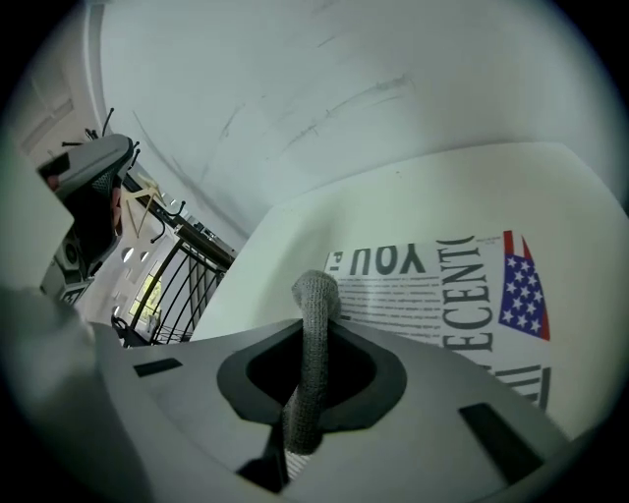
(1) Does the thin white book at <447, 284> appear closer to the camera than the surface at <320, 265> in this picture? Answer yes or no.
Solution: Yes.
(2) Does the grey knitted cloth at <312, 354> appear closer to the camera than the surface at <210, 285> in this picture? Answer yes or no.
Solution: Yes.
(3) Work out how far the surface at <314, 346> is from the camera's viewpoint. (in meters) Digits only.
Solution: 0.082
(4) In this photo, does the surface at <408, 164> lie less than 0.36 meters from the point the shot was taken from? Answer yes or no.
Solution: Yes.
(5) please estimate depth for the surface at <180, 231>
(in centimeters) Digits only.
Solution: 55.0
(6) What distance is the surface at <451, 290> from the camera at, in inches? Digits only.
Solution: 2.9
